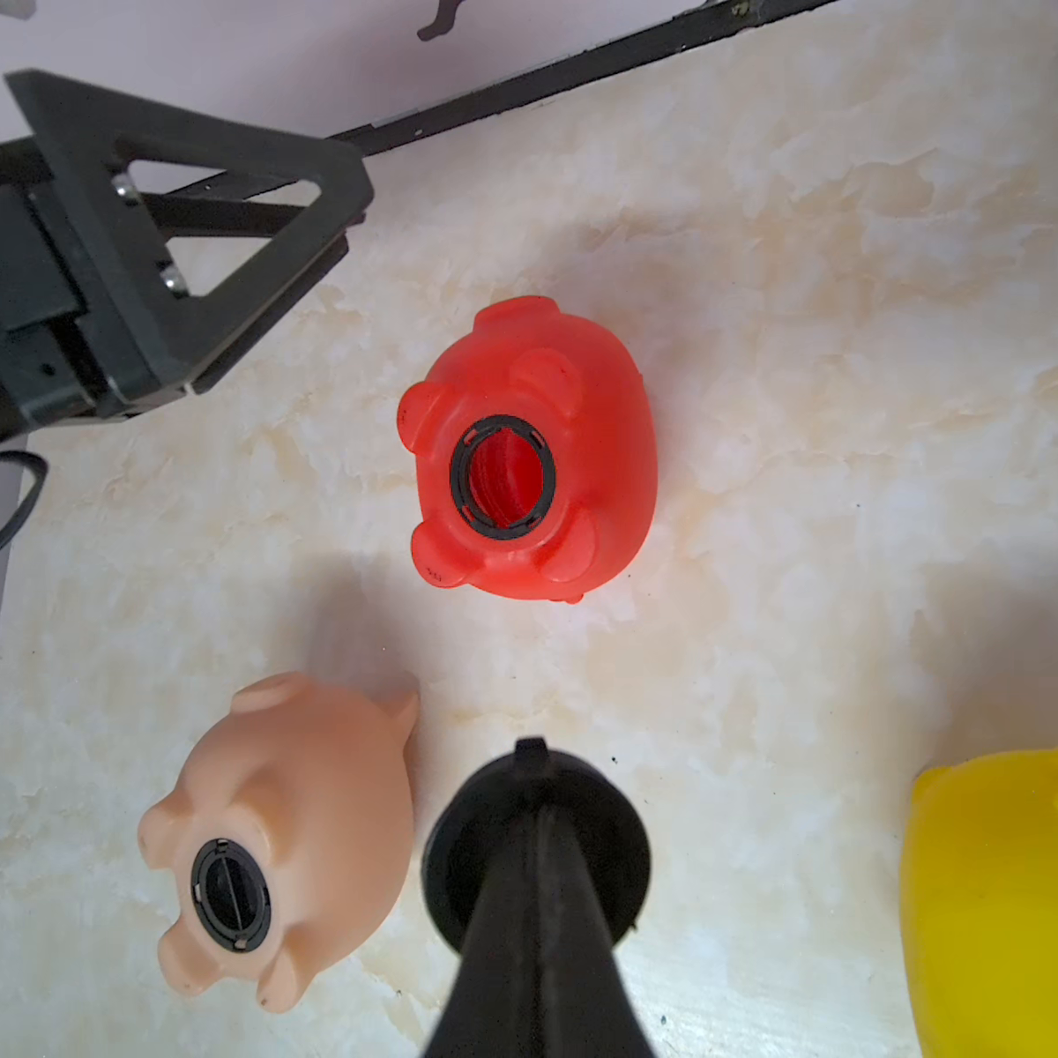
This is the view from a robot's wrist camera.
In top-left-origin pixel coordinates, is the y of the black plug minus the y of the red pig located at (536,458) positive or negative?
positive

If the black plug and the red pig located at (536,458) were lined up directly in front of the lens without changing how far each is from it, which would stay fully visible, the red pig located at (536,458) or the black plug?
the black plug

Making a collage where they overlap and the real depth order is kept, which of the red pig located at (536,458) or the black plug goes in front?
the black plug

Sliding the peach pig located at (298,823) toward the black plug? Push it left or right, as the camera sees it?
right

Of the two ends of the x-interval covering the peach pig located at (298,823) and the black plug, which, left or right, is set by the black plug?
right

